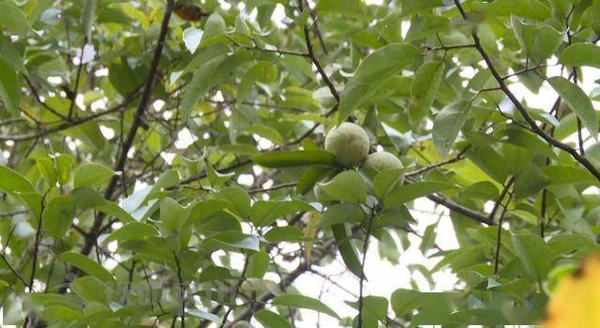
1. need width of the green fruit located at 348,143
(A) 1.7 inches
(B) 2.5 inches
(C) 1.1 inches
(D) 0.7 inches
(A)
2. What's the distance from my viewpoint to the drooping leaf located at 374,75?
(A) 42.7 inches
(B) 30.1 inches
(A)
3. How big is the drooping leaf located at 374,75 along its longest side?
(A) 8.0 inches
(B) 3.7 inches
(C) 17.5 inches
(B)
